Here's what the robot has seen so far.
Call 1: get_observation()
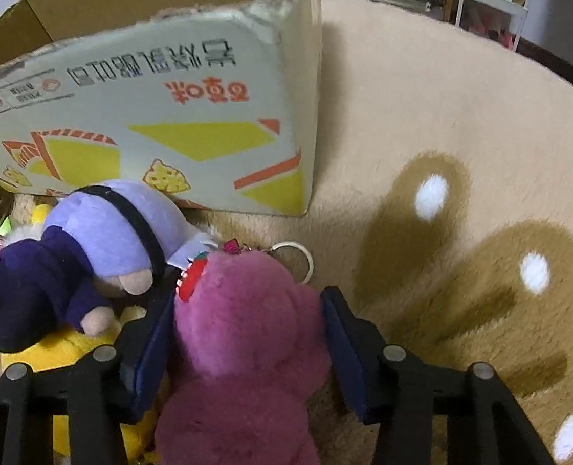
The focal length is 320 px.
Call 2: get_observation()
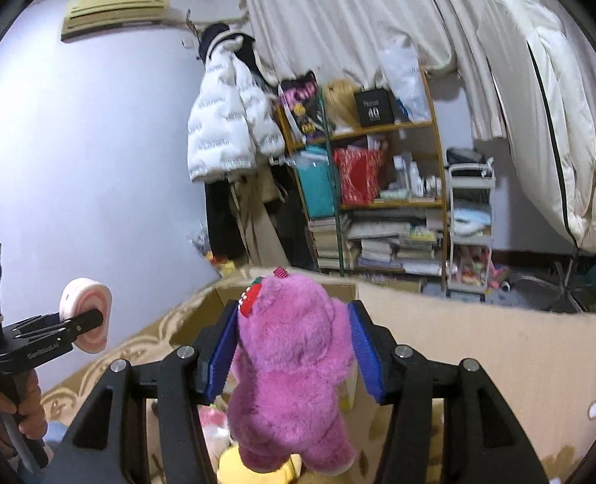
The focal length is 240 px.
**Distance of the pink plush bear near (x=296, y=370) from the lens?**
4 in

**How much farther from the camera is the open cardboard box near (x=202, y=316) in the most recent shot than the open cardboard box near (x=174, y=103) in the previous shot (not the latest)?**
11 in

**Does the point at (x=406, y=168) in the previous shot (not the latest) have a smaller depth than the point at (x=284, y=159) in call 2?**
yep

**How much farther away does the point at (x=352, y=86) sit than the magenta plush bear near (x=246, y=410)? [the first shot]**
4 in

